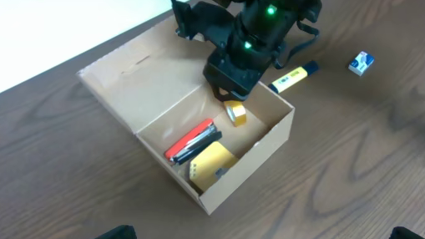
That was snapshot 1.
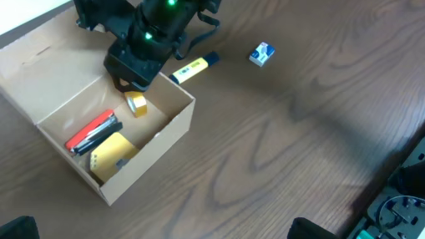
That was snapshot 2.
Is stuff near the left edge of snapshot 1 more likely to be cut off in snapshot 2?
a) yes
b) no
a
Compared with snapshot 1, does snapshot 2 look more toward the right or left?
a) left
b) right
b
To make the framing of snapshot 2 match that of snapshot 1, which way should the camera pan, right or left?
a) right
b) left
b
